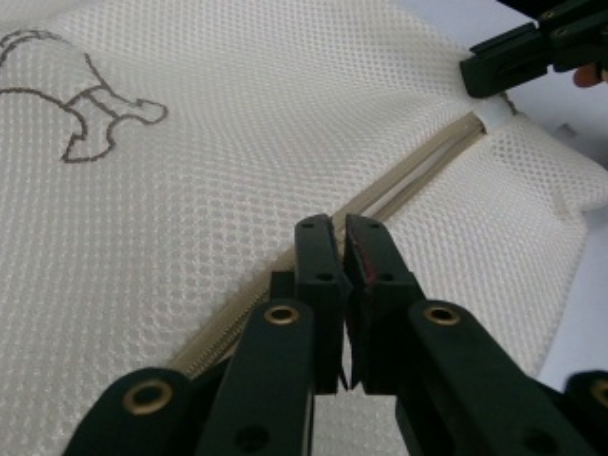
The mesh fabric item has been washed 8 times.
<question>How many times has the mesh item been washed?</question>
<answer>The mesh item has been washed 8 times.</answer>
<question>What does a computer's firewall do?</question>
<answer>A firewall filters network traffic to block unwanted connections.</answer>
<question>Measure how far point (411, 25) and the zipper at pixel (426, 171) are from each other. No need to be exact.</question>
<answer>0.10 meters</answer>
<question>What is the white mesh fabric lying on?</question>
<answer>The white mesh fabric is lying on a pale, smooth surface.</answer>
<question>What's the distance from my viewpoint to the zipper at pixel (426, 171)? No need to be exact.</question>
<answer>0.18 meters</answer>
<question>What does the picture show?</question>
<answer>Two black grippers are at a white mesh fabric item with a beige zipper and a dark stitched outline design.</answer>
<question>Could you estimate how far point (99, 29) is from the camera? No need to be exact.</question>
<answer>0.21 meters</answer>
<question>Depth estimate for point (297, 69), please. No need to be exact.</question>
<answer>0.23 meters</answer>
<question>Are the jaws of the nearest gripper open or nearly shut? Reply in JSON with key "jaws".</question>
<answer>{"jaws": "nearly shut"}</answer>
